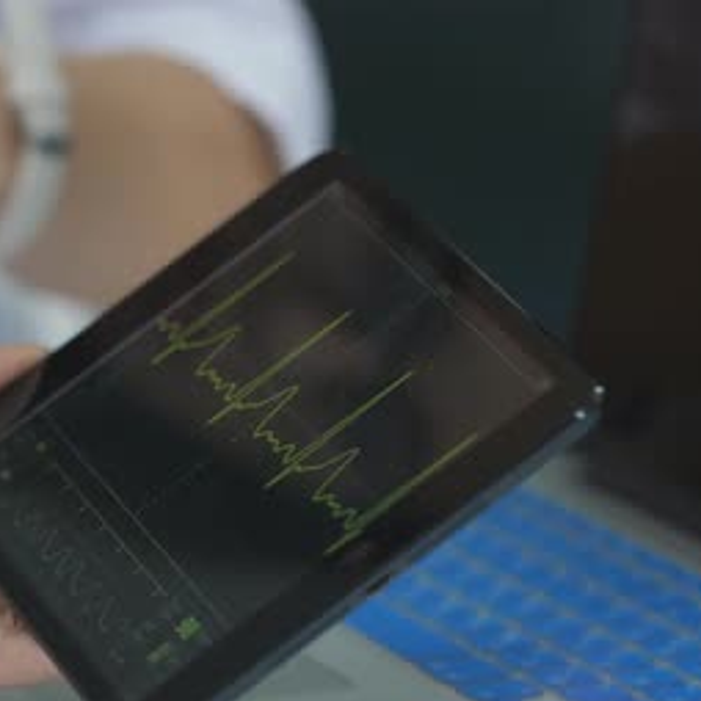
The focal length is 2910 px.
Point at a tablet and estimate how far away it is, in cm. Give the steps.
Position in the image: (252, 448)
Opposite edges: (9, 597), (495, 288)
Span in pixels = √((495 - 9)² + (597 - 288)²) = 576 px
Real span ≈ 20.0 cm
Depth = focal length × real span / span in pixels = 2910 × 20.0 / 576 = 101.0 cm
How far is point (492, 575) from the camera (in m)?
1.249
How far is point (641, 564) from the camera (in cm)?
126.2
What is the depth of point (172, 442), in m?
1.032
